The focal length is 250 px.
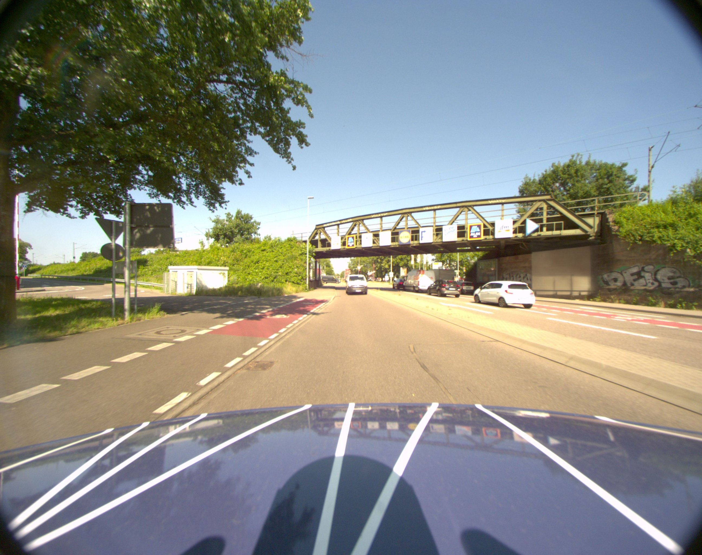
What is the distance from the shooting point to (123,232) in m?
7.48

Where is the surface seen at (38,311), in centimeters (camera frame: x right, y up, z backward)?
(-1372, -136, -1076)

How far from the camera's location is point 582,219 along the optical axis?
18515 mm

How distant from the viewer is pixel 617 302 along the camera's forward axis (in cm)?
1619

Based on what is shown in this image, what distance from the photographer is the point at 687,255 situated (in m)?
13.0

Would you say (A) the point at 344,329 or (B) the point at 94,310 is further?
(B) the point at 94,310

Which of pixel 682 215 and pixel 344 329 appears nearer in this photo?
pixel 344 329

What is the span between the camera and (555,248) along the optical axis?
22.8 m

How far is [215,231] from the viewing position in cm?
6579

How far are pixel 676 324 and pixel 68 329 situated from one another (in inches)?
830

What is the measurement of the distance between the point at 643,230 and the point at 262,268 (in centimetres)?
3069

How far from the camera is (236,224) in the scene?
220ft

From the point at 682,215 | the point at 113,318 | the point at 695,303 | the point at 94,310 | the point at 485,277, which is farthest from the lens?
the point at 485,277

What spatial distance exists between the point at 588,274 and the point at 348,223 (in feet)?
73.5

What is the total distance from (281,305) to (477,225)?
1842 centimetres

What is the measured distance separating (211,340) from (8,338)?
485 centimetres

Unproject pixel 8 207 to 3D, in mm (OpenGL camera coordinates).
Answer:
(-8747, 1856, -6273)

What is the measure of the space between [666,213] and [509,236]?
8.34m

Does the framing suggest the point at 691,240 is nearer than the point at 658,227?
Yes

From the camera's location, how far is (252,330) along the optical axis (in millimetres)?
7804

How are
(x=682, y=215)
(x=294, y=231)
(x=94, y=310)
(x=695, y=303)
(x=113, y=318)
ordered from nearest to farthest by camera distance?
(x=113, y=318)
(x=94, y=310)
(x=695, y=303)
(x=682, y=215)
(x=294, y=231)

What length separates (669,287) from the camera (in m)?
13.7

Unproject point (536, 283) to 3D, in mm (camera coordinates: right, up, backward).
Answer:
(17087, -277, -22858)
